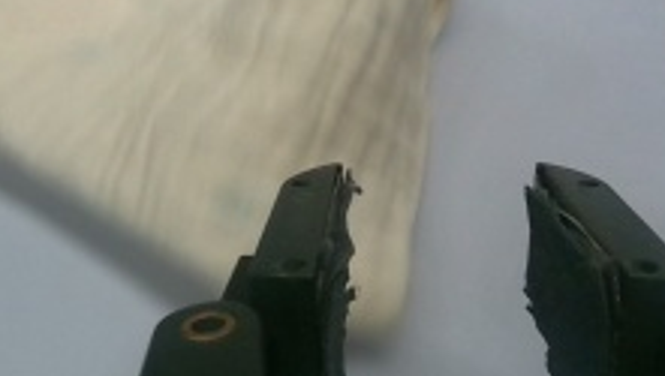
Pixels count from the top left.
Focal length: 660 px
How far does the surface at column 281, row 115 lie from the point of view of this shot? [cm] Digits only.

19

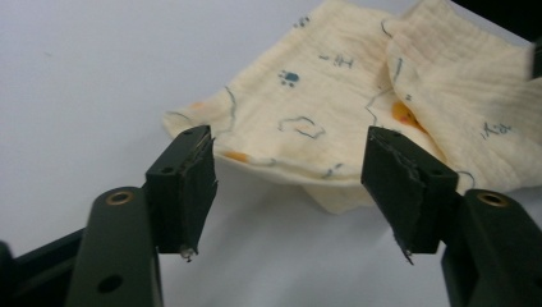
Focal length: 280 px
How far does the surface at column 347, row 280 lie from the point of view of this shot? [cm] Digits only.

13

